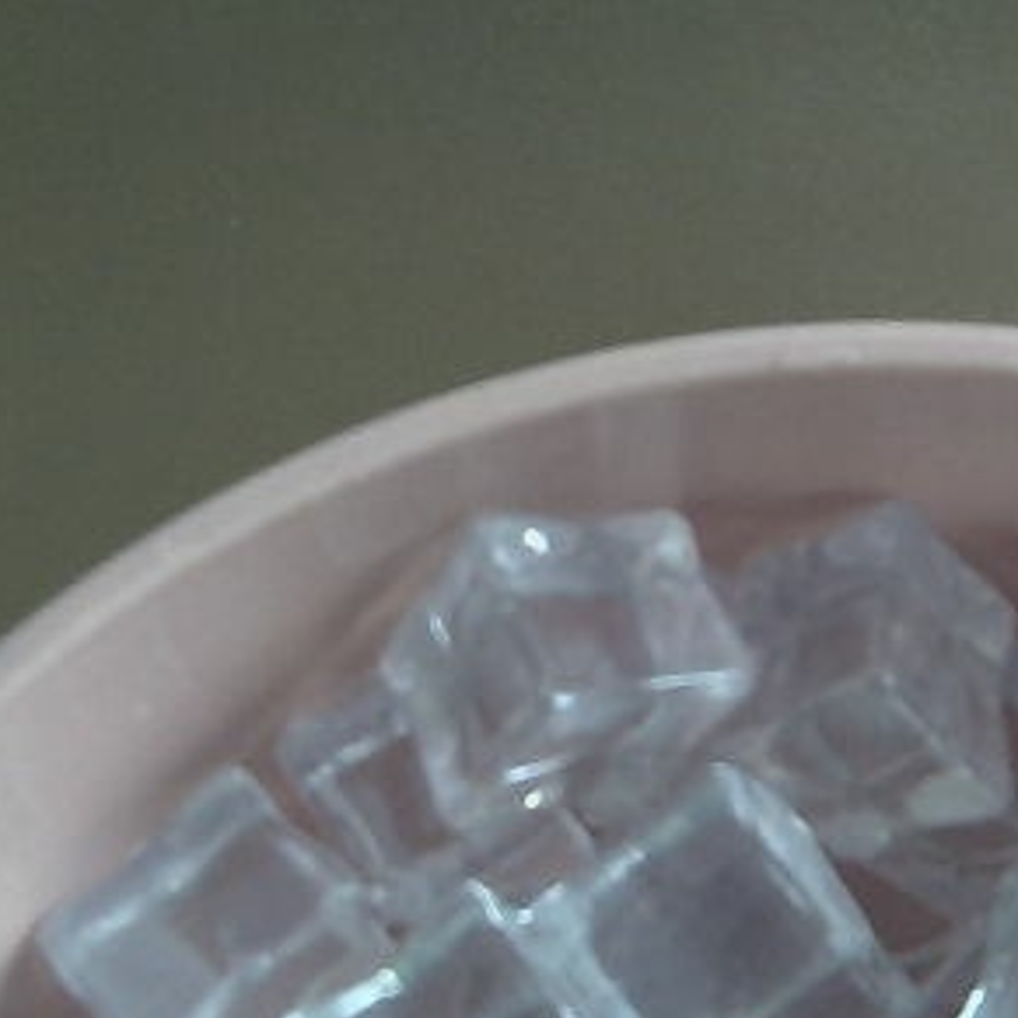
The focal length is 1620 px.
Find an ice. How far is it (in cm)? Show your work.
Location: (225, 921)
Edges: (141, 851), (280, 1017)
Span in pixels = √((280 - 141)² + (1017 - 851)²) = 217 px
Physical span ≈ 2.0 cm
Depth = focal length × physical span / span in pixels = 1620 × 2.0 / 217 = 14.9 cm
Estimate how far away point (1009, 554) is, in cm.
15.2
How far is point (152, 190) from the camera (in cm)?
22.3
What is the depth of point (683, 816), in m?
0.152
